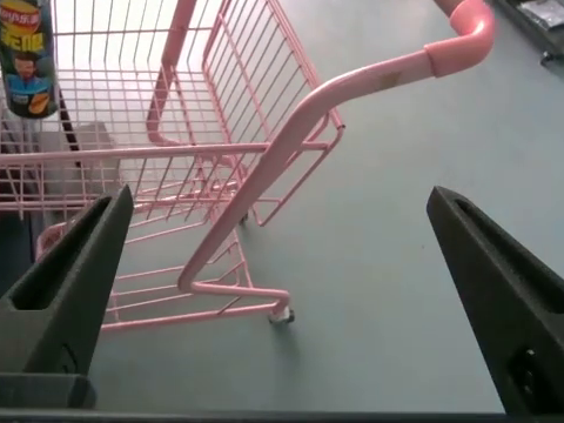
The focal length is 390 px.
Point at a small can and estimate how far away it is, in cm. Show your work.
Pixel: (26, 56)
Opposite edges: (1, 61), (52, 56)
Size in the image = √((52 - 1)² + (61 - 56)²) = 51 px
True size ≈ 6.0 cm
Depth = focal length × true size / size in the image = 390 × 6.0 / 51 = 45.9 cm
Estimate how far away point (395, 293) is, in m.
1.240
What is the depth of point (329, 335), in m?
1.124
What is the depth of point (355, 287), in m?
1.223
